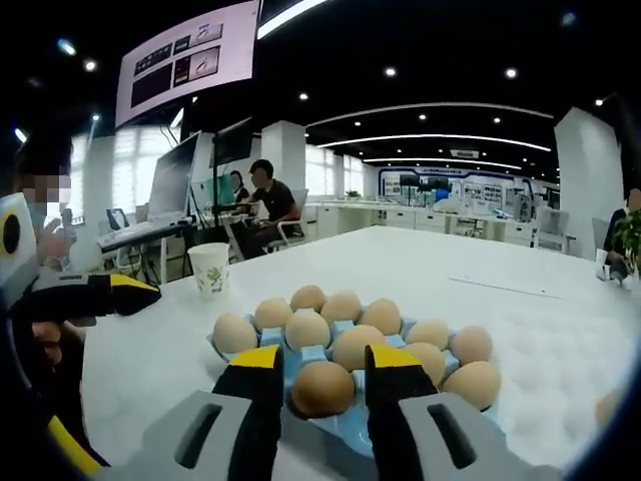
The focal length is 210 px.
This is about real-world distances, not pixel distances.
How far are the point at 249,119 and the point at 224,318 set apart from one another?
1.656 meters

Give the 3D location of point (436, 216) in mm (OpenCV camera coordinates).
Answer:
(1368, -387, 2310)

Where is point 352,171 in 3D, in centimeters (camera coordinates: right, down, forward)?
(81.8, -225.1, 588.5)

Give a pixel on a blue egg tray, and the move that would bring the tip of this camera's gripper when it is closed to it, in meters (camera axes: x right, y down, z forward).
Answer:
(353,429), offset (0.005, 0.048, -0.040)

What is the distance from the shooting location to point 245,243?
201.8cm

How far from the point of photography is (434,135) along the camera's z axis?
4.063 m

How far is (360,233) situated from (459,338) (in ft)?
2.465

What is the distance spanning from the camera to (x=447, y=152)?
497.6cm

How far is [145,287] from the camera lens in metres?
0.258

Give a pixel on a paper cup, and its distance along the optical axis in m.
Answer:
[208, 270], 0.288 m

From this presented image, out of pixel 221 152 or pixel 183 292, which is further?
pixel 221 152

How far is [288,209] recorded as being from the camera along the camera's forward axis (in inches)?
81.40

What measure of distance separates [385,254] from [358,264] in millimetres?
121

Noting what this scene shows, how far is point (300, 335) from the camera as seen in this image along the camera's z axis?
16.2 cm

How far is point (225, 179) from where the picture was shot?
1487 millimetres

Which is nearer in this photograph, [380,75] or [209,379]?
[209,379]

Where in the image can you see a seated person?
(265,195)

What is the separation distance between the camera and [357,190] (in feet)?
19.857

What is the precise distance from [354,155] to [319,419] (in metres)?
6.453

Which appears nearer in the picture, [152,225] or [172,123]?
[152,225]
